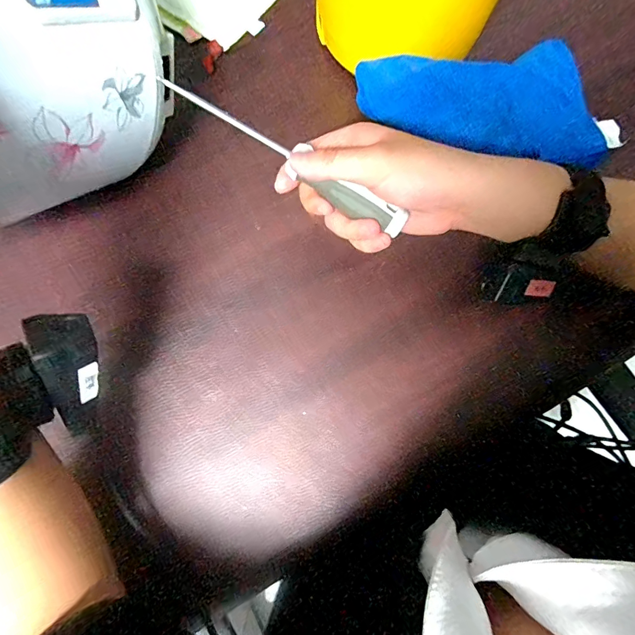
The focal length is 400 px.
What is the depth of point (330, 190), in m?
0.252
